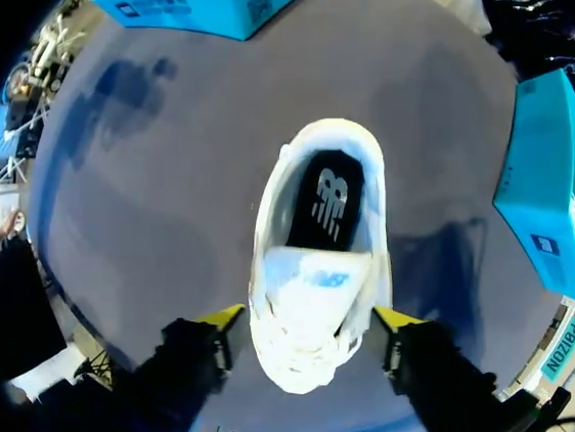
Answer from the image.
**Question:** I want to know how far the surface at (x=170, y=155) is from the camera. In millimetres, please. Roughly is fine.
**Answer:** 231

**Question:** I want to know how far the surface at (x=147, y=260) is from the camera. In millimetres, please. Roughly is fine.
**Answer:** 246

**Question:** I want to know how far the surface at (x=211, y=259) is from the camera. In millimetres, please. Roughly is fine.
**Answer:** 239

